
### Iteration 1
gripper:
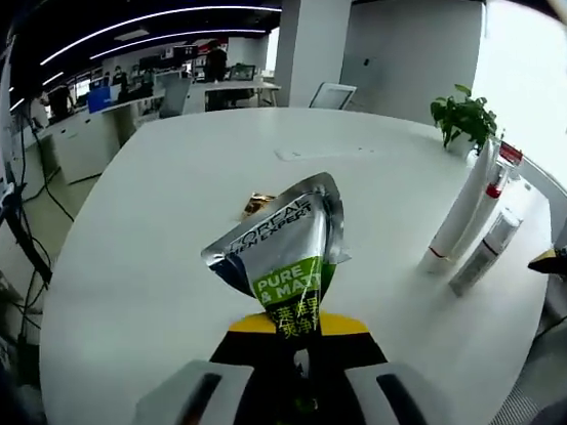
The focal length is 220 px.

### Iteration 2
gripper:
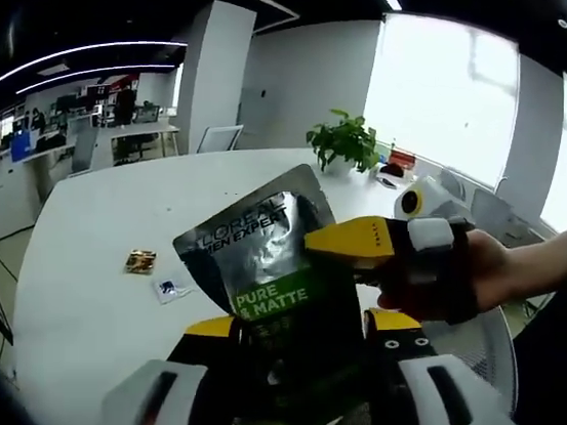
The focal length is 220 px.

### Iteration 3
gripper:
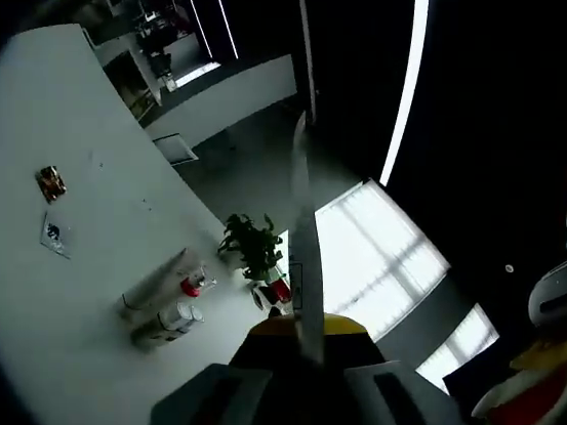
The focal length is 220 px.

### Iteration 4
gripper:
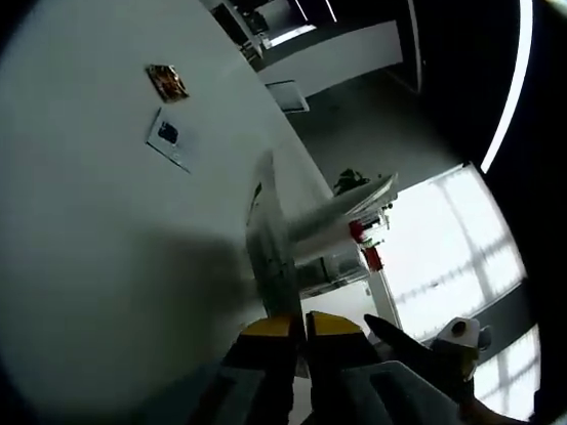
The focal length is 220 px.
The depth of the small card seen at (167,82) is 21.6 cm.
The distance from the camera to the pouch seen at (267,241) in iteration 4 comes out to 11.2 cm.
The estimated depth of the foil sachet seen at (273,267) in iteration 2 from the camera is 11.6 cm.
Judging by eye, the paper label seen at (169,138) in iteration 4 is 19.8 cm from the camera.
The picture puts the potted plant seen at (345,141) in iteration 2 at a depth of 96.1 cm.
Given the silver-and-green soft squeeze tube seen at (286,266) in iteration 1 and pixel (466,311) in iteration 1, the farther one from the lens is pixel (466,311) in iteration 1.
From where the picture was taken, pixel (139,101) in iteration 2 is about 447.9 cm away.
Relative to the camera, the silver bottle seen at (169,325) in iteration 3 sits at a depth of 24.0 cm.
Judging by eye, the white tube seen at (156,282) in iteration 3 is 25.3 cm from the camera.
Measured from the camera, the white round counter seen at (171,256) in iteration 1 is 23.4 cm away.
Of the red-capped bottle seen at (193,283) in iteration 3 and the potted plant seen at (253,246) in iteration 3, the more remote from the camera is the potted plant.
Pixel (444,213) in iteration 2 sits 15.5 cm from the camera.
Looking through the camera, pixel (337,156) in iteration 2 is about 102.3 cm away.
